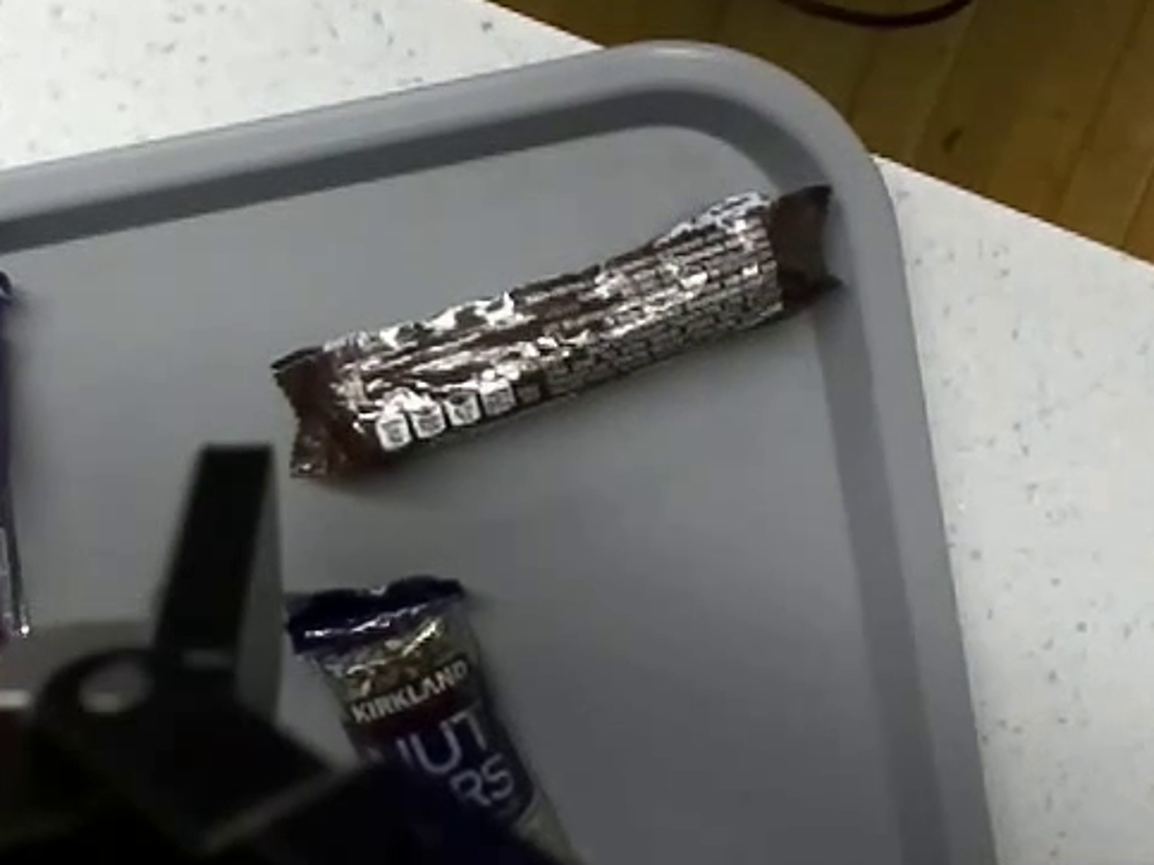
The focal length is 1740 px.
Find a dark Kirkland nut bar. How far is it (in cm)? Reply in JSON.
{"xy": [397, 385], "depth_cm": 40.9}
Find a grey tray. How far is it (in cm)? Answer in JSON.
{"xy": [684, 529], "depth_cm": 44.2}
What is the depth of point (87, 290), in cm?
42.8
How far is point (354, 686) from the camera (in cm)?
42.9
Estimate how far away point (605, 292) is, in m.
0.406
